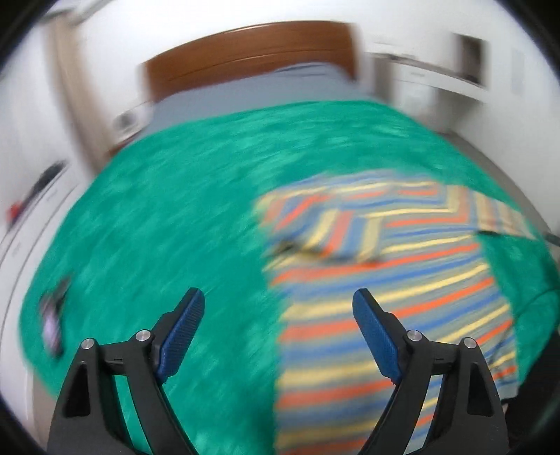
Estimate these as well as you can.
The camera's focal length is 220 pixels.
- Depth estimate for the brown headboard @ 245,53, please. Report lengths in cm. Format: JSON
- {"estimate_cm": 120.9}
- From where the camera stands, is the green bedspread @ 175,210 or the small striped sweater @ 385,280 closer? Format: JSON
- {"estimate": "small striped sweater"}
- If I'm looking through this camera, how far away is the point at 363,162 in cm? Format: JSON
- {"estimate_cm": 47.2}
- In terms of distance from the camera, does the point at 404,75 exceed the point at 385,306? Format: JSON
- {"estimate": true}
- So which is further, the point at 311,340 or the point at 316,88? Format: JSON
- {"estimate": "point at 316,88"}
